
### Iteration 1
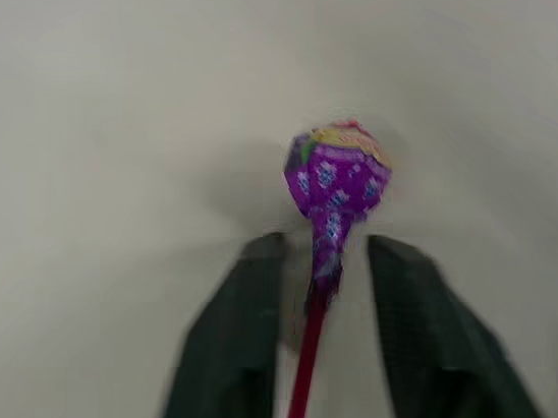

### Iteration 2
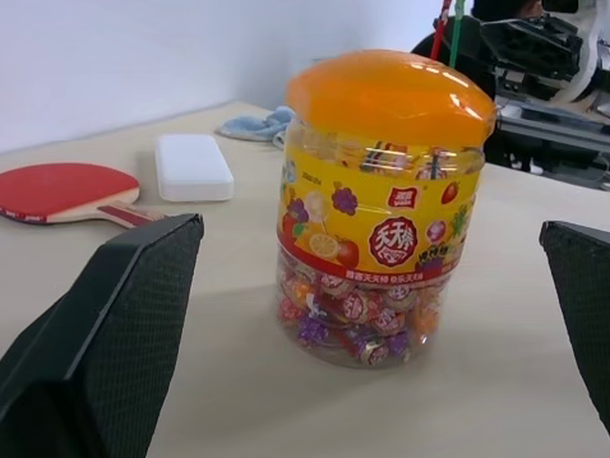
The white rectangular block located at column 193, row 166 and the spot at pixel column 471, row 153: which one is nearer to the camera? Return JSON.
{"result": "spot at pixel column 471, row 153"}
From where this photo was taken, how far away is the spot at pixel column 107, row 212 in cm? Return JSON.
{"result_cm": 48.2}
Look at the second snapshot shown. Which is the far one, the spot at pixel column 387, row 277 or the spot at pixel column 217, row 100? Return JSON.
{"result": "spot at pixel column 217, row 100"}
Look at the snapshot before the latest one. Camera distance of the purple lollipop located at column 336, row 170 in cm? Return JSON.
{"result_cm": 9.6}
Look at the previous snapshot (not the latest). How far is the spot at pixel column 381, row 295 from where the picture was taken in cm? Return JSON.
{"result_cm": 8.4}
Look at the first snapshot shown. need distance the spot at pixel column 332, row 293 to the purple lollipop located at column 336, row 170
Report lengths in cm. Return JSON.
{"result_cm": 3.0}
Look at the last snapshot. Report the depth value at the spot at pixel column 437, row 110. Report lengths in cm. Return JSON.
{"result_cm": 28.2}
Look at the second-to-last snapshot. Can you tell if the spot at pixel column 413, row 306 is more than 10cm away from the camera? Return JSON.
{"result": false}
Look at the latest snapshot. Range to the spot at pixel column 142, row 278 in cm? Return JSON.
{"result_cm": 7.4}
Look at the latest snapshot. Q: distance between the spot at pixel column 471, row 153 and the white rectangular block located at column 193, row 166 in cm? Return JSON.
{"result_cm": 36.7}
